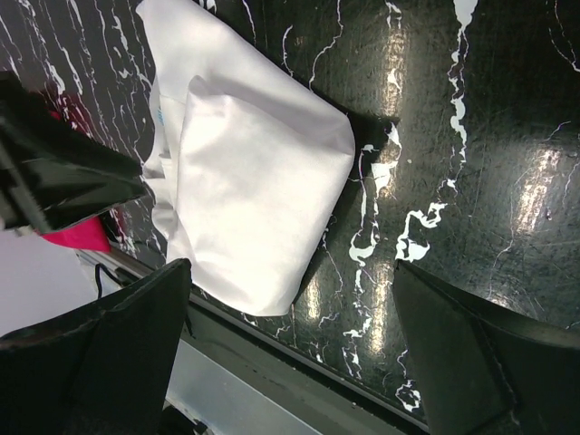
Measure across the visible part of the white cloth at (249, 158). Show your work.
True span ≈ 23.4 cm
Opposite edges: (244, 41), (256, 314)
Span in the image = √((256 - 244)² + (314 - 41)²) = 273 px
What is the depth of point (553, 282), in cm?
20.8
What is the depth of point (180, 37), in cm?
26.8
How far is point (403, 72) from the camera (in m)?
0.199
